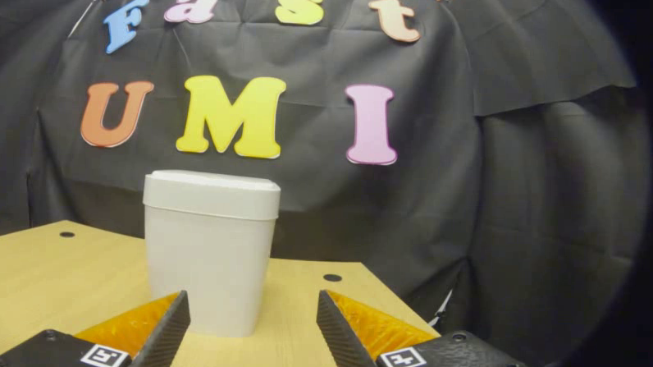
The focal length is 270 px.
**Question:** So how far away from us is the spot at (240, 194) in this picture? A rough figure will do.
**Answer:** About 13 inches.

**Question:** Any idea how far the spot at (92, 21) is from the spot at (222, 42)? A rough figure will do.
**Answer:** About 30 inches.

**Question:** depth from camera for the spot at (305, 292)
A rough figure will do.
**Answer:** About 23 inches.

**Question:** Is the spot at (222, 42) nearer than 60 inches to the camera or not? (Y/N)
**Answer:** Y.

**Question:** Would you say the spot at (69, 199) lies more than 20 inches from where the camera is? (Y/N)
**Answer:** Y.

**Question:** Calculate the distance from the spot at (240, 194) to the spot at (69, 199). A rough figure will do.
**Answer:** About 36 inches.

